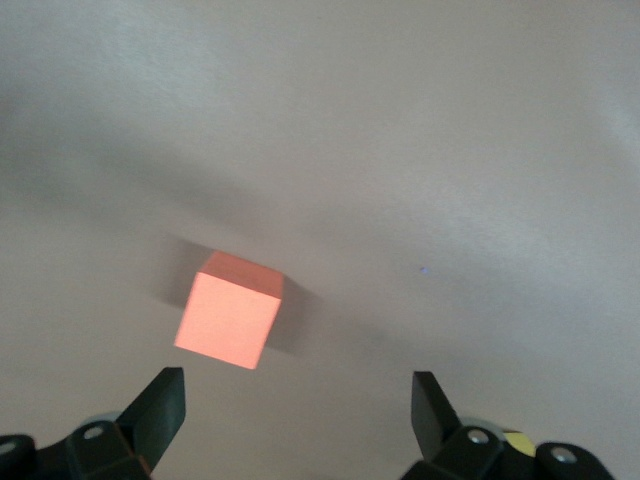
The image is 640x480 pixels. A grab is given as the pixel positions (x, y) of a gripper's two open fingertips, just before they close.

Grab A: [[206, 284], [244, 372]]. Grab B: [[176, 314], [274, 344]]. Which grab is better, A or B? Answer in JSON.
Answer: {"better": "B", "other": "finger_hits_object"}

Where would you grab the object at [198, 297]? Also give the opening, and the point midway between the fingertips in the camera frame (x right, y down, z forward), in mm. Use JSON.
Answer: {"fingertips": [[183, 288], [283, 322]], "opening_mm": 83, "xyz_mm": [-70, 49, 306]}

